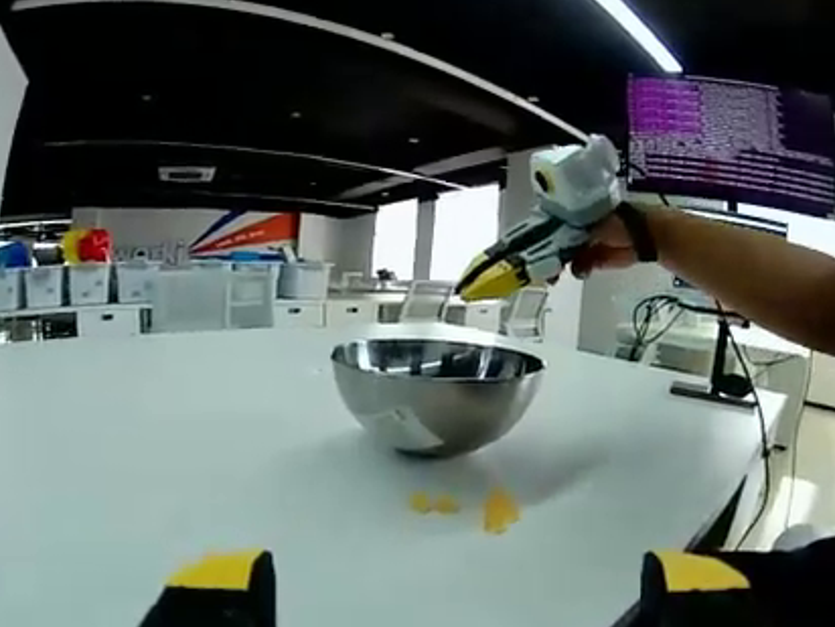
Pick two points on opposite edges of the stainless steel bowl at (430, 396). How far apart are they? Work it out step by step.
True size ≈ 15.5 cm
Opposite edges: (343, 397), (532, 397)
Size in the image = 532 - 343 = 189 px
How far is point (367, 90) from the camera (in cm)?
344.7
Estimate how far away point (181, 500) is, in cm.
25.1
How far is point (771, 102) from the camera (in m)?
0.76
